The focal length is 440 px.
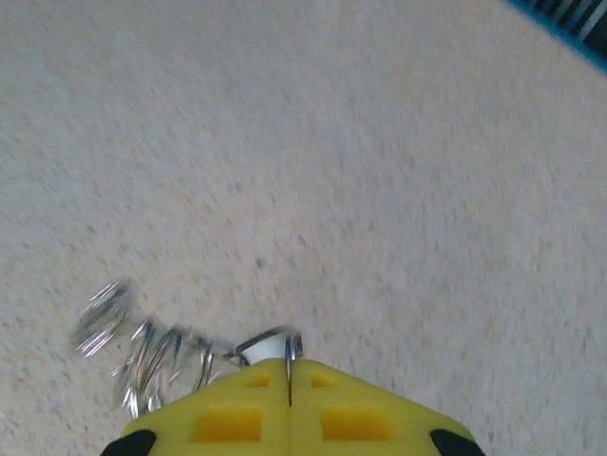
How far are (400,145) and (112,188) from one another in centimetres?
22.7

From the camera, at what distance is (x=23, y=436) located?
0.221 metres

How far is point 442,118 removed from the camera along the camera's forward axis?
39.2 cm

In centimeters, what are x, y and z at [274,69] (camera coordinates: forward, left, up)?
(39.8, 2.7, 14.4)

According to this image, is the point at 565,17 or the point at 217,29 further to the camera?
the point at 565,17

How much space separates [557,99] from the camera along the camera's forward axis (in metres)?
0.430

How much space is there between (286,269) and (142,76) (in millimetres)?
217

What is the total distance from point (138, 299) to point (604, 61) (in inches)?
20.94

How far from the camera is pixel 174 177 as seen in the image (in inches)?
12.58

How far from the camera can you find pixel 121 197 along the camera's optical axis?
0.304m

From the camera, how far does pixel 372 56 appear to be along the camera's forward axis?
0.428 meters

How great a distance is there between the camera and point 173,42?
40.0 cm

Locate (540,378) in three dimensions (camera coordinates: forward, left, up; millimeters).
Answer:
(277, -145, -92)

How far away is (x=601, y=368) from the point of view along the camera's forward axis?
28.6 cm

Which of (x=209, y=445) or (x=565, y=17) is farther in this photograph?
(x=565, y=17)

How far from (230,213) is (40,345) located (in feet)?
0.462

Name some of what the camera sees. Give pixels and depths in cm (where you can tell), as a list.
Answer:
- keyring (269, 342)
- keys (147, 351): 25.2 cm

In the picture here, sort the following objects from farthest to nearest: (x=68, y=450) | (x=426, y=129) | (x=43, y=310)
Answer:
(x=426, y=129) → (x=43, y=310) → (x=68, y=450)
